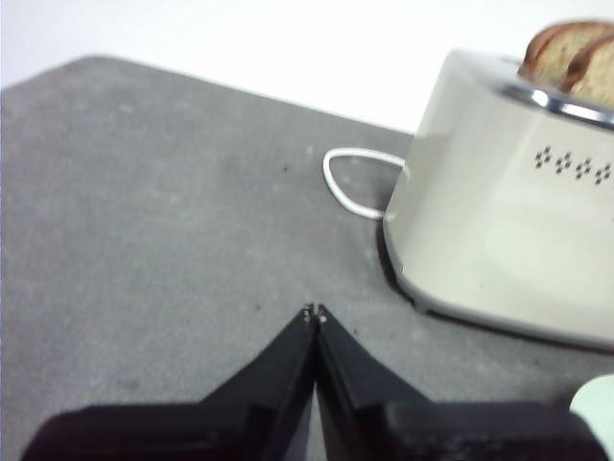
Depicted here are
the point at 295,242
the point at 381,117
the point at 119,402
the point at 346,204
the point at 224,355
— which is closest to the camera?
the point at 119,402

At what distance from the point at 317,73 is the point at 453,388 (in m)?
0.585

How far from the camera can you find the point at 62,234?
1.065 ft

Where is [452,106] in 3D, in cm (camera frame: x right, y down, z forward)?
(9.6, -8.7, 30.5)

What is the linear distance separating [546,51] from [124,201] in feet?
1.186

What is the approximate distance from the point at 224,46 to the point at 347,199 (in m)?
0.390

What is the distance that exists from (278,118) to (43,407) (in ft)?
1.721

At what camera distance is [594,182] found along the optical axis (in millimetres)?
272

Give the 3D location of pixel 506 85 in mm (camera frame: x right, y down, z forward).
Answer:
(116, -88, 266)

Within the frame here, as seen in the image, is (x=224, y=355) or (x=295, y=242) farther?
(x=295, y=242)

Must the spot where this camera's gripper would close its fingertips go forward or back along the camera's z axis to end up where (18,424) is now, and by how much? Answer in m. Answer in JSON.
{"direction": "forward", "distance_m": 0.072}

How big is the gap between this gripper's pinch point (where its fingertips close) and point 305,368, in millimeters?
28

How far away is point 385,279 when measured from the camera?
1.237 feet

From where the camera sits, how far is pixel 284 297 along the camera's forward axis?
1.068 feet

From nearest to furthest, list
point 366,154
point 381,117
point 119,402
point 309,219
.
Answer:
point 119,402
point 309,219
point 366,154
point 381,117

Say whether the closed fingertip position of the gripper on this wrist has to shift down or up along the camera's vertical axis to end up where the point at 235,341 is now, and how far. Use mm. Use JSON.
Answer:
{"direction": "down", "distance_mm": 44}

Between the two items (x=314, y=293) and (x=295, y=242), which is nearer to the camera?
(x=314, y=293)

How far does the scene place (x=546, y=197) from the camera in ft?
0.916

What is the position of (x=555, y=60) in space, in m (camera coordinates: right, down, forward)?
(0.184, -0.130, 0.333)

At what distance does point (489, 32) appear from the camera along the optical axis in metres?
0.697

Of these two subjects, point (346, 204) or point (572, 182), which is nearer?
point (572, 182)

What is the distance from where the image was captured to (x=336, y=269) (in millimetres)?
371

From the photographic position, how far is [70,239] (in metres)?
0.322

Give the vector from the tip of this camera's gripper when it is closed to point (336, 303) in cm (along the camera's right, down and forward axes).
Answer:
(1.7, 2.8, 20.2)

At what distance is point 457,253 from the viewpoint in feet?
1.020

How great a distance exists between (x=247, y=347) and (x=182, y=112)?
41.1cm

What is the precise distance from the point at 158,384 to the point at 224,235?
0.155 meters
